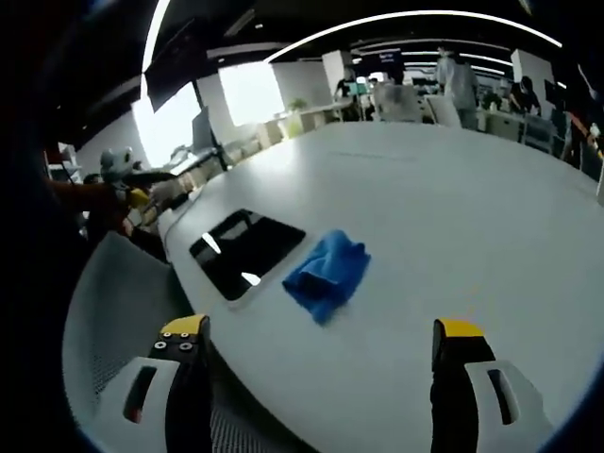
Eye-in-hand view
- Which of the point at (428, 294) and the point at (296, 125) is the camera farther from?
- the point at (296, 125)
- How far into the scene is the point at (422, 309), counting from the camera?
- 0.174 m
- Report the depth value at the point at (266, 187).
- 0.527 m
- What depth would a depth sensor at the camera report for the point at (332, 222)?
- 0.328 m
- Roughly how far is the point at (422, 309) from the point at (332, 222) in the actual scene?
- 0.199 m
- I need to know: is the point at (390, 93) over 1.3 m from the camera? Write 1 for yes and 0 for no.
- 1
